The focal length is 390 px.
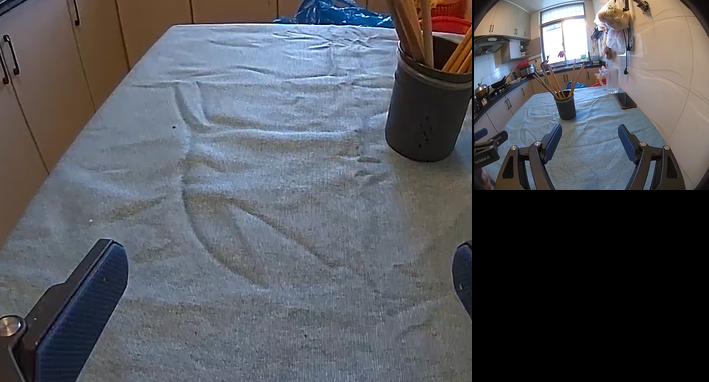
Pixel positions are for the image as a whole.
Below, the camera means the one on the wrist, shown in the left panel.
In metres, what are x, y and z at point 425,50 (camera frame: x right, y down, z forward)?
(0.157, -0.115, 0.276)

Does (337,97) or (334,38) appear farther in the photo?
(334,38)

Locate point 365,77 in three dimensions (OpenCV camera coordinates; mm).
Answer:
(167, -145, 462)

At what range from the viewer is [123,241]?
0.300 m

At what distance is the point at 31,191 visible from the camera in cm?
113.7

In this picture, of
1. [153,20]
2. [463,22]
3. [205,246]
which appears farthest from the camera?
[153,20]

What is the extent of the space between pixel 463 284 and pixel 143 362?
7.68 inches

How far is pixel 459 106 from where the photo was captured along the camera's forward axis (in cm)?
29.0

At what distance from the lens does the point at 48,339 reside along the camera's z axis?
7.5 cm

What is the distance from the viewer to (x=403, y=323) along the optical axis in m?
0.226

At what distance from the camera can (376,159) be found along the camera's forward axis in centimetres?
34.6

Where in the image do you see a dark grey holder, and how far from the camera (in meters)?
(432, 112), 0.298 meters

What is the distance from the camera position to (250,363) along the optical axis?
221 mm

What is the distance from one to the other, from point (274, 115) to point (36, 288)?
0.298 metres

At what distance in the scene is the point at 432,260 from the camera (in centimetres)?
25.7

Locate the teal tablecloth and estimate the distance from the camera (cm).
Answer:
(282,215), 30.8 cm

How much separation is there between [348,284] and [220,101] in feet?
0.893

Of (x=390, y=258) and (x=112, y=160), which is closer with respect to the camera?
(x=390, y=258)

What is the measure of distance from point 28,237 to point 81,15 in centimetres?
126.4
